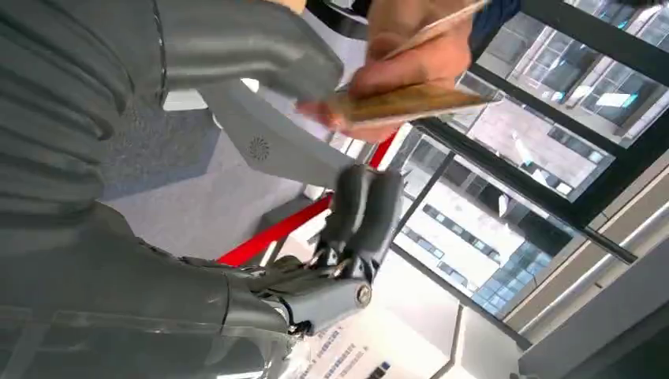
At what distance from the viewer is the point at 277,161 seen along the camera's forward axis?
4.124 feet

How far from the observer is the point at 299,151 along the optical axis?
1198 mm

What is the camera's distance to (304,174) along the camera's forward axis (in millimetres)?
1212

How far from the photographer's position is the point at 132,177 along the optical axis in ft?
5.344

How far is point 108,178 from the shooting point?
1.517 metres

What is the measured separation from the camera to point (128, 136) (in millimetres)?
1460

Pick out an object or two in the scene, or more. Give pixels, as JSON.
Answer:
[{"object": "card", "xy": [433, 28]}]
